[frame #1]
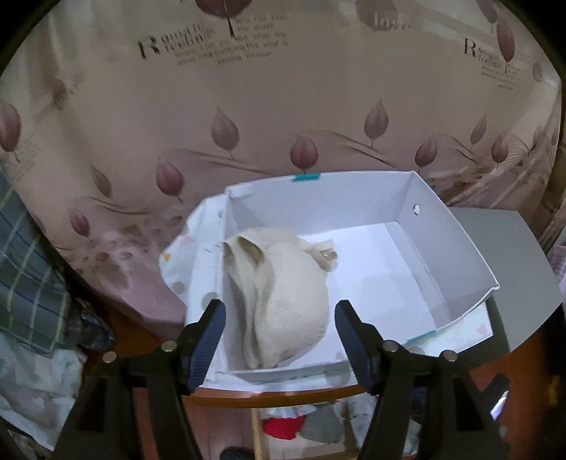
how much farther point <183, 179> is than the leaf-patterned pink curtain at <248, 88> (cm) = 13.7
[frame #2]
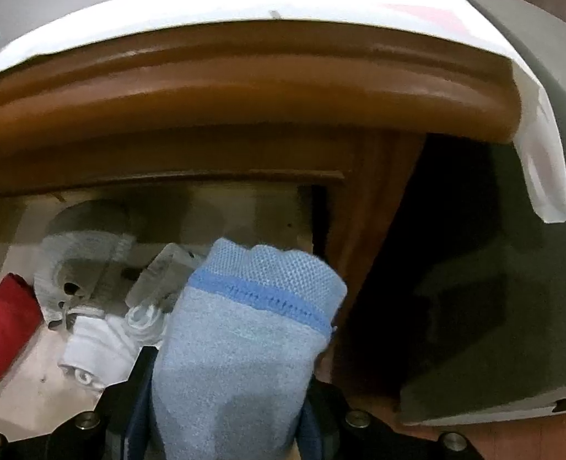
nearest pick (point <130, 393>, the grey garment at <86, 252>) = point <130, 393>
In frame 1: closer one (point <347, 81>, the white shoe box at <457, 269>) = white shoe box at <457, 269>
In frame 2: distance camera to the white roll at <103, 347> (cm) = 20.3
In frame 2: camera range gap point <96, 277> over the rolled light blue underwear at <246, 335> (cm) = 12.8
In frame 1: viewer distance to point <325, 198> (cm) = 31.6
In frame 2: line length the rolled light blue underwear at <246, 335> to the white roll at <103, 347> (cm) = 16.7
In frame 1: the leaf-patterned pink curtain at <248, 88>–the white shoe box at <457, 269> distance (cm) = 43.0
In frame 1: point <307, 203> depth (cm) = 31.8
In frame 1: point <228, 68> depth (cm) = 26.1
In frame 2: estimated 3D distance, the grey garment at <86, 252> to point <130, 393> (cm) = 18.7
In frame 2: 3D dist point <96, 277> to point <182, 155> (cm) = 14.1
